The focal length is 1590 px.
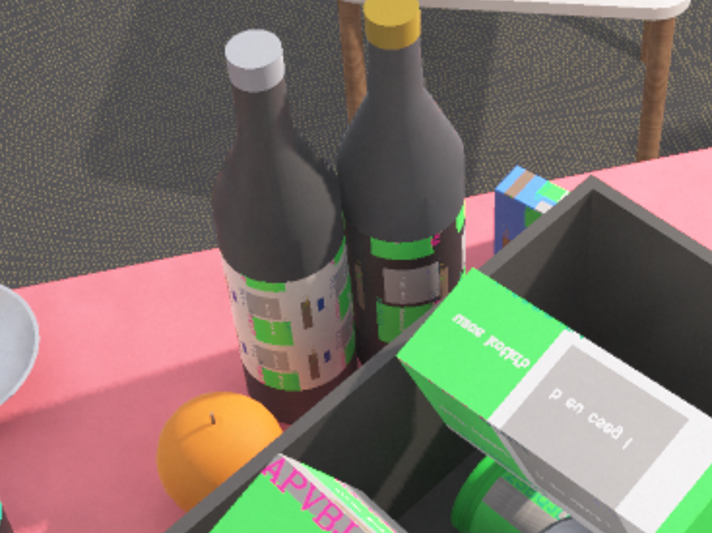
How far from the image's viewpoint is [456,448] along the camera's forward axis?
1.002m

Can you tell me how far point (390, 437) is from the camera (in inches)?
36.32

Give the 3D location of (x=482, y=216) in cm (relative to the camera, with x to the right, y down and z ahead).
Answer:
(9.1, -3.6, 115.5)

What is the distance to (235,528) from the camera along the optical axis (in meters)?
0.713

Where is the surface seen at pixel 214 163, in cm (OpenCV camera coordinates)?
(-21.2, -15.4, 237.9)

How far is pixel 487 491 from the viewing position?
0.933 m

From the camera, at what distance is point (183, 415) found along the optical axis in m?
0.974

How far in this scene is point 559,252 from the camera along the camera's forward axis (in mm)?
954

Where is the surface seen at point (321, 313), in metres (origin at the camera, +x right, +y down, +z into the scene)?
(-0.021, 0.028, 0.966)

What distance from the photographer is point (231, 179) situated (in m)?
0.899

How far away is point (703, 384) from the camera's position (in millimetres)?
976

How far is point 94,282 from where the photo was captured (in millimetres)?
1138
